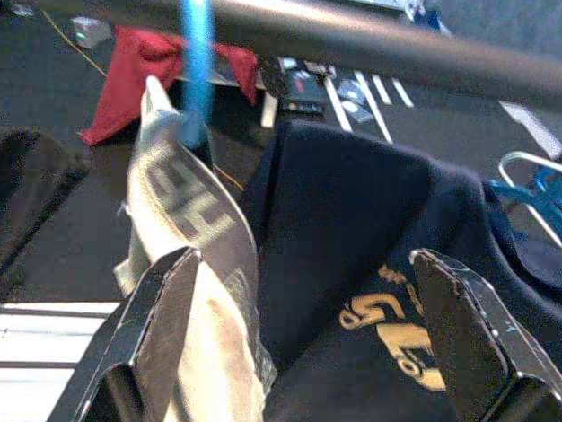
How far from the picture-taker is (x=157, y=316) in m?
0.08

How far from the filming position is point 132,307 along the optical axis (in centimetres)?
7.9

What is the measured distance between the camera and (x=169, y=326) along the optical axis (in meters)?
0.08

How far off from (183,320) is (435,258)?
72 millimetres

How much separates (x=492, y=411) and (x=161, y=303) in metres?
0.07

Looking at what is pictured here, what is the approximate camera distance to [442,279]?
9.4cm

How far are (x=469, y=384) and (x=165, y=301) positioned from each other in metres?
0.07

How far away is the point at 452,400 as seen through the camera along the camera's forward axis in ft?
0.29

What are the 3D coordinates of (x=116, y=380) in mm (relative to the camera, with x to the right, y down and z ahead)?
(-30, 31, 66)

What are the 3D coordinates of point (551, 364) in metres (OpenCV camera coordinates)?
(0.051, 0.029, 0.066)

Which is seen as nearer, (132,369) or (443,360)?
(132,369)

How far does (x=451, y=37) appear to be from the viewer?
0.373 feet

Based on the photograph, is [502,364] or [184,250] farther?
[184,250]

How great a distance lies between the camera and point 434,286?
9.9cm

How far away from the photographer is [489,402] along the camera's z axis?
7.1 centimetres
